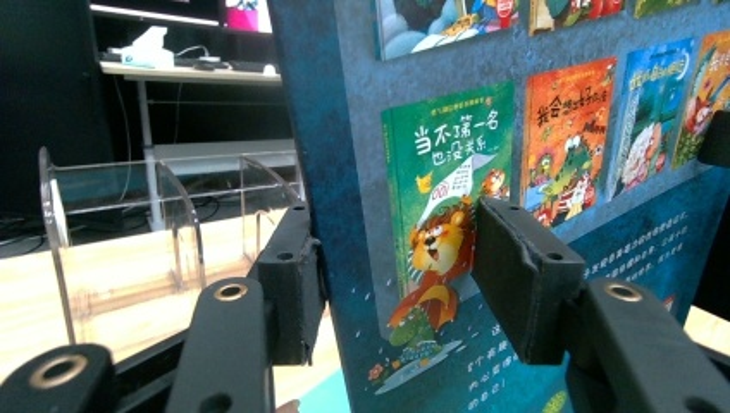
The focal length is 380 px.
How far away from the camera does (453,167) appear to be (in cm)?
8.9

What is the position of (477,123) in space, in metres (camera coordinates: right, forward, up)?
(0.027, 0.089, 0.020)

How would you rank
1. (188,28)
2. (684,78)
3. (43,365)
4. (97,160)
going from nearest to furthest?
(43,365) → (684,78) → (97,160) → (188,28)

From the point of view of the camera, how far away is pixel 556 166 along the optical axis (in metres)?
0.112

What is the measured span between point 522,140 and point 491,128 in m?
0.013

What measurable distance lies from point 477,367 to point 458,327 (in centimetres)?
2.7

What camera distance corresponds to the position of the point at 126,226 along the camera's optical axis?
170.9 centimetres

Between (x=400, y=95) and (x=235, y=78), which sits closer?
(x=400, y=95)

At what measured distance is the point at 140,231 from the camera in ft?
5.588

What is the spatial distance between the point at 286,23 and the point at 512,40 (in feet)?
0.175

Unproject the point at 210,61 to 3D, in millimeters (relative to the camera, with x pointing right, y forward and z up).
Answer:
(-633, 1515, 597)

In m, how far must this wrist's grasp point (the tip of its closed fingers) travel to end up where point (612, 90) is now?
0.080

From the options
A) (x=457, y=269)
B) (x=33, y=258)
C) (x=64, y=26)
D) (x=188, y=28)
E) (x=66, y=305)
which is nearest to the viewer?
(x=457, y=269)

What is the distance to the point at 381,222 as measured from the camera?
0.084m

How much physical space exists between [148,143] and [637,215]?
177.7cm

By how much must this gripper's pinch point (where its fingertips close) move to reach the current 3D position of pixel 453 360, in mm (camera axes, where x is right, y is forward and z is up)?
(17, 0, -39)

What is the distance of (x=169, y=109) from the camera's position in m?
1.752

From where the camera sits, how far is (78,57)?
124.5 centimetres

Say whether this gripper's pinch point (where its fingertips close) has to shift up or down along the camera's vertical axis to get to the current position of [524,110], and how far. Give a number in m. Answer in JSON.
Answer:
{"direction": "up", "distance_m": 0.032}

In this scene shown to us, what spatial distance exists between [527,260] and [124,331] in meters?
0.350

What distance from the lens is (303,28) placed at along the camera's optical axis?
63 mm

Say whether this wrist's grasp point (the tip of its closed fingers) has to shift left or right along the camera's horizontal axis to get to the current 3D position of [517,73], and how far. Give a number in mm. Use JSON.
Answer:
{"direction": "right", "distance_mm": 27}

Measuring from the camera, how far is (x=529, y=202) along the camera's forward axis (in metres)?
0.109

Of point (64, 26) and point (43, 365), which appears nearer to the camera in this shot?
point (43, 365)

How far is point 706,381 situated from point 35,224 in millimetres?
2185

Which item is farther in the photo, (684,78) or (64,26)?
(64,26)

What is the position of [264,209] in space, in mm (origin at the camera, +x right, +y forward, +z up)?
(-102, 375, -2)
